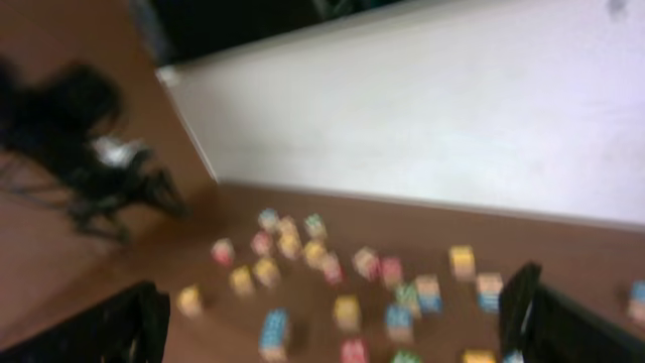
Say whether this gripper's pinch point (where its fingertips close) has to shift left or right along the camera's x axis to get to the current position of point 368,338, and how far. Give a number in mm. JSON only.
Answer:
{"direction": "right", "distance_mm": 75}

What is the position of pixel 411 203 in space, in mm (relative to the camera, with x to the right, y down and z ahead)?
(226, 56, 803)

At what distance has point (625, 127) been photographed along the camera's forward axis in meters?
0.468

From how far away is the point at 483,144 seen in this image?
598 millimetres

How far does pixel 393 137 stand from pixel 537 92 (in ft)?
0.881

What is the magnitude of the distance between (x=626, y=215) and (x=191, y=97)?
1.098 metres

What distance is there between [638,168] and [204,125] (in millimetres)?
1061

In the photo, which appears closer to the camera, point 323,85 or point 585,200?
point 585,200

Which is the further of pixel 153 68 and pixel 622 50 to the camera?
pixel 153 68

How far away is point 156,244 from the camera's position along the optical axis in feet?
3.134

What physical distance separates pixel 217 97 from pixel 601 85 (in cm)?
88.0

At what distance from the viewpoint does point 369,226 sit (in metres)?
0.764

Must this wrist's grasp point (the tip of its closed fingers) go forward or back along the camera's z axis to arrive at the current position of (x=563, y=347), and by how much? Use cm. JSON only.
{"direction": "back", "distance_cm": 2.4}

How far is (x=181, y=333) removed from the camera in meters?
0.607

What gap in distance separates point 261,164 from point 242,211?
0.504 ft

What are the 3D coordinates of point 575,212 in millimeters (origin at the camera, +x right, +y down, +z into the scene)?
(444, 55, 562)

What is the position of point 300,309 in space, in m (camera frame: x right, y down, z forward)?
(-0.034, 0.231, 0.587)

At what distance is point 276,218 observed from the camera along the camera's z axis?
2.978 feet

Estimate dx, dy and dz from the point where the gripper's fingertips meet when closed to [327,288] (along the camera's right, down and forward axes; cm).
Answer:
(1.4, 17.0, 52.3)

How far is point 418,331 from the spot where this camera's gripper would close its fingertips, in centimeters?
46.2

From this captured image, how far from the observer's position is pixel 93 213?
41.4cm

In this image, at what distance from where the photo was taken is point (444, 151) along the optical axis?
2.124 ft

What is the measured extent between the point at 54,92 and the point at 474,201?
0.695 m

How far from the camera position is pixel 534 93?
51.3 cm

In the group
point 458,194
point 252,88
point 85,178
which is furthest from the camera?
point 252,88

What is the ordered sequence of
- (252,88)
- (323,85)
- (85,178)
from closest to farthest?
1. (85,178)
2. (323,85)
3. (252,88)

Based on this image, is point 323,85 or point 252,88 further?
point 252,88
